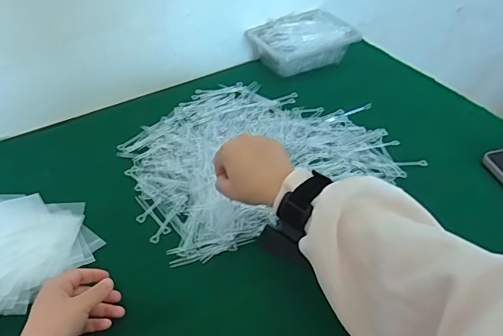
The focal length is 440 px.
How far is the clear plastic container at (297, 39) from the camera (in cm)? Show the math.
Edge pixels: (255, 57), (355, 29)
Real size ≈ 19.5 cm
Size in pixels = √((355 − 255)² + (57 − 29)²) = 104 px
Distance from the camera = focal length × real size / size in pixels = 440 × 19.5 / 104 = 82.5 cm
